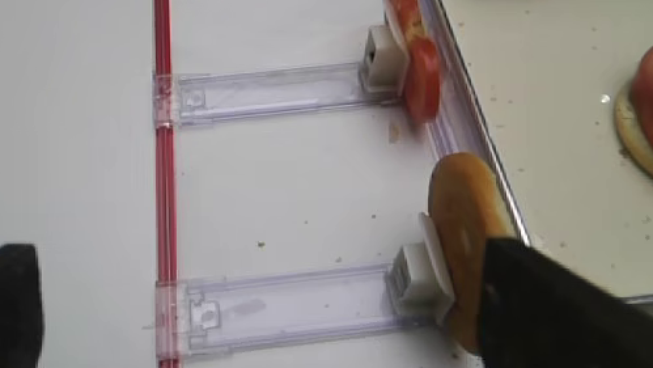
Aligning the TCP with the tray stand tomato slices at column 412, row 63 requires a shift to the right.
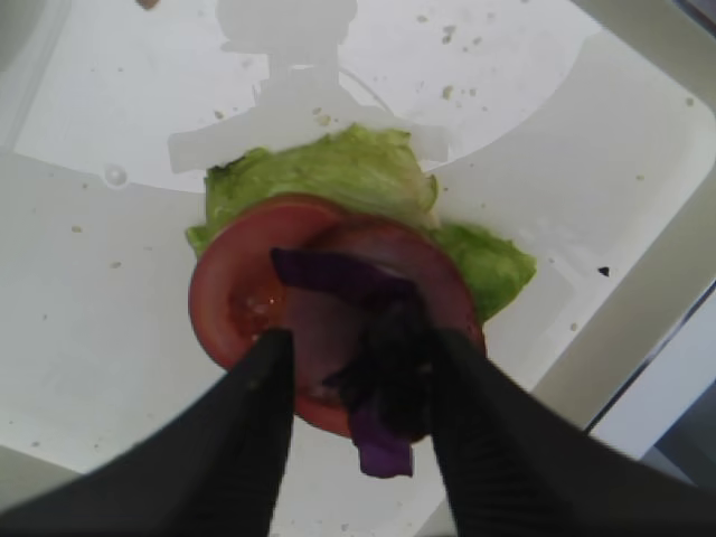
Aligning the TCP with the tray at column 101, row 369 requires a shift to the left.
